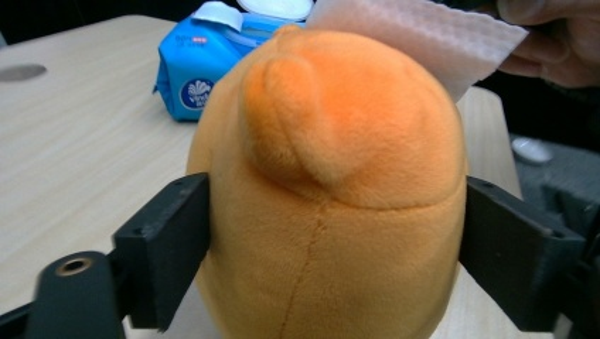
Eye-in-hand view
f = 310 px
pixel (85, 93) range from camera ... 31.3 cm.
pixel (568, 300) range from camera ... 6.3 cm.
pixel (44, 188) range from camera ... 21.2 cm.
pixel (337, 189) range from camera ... 6.4 cm.
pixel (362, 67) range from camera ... 6.8 cm.
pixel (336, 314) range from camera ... 7.0 cm.
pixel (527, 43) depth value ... 16.2 cm.
